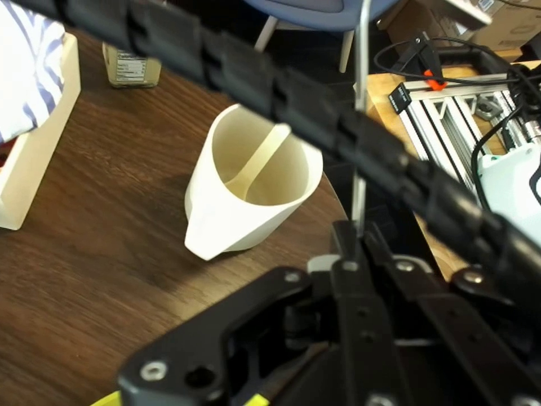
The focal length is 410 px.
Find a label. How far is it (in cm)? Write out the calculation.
Pixel: (129, 76)
Edges: (117, 66), (145, 68)
Span in pixels = sqrt((145 - 117)^2 + (68 - 66)^2) = 28 px
True span ≈ 2.3 cm
Depth = focal length * true span / span in pixels = 410 * 2.3 / 28 = 33.7 cm
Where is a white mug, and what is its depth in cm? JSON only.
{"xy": [232, 223], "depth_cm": 25.7}
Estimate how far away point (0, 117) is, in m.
0.259
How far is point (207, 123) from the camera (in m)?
0.386
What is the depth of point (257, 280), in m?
0.119
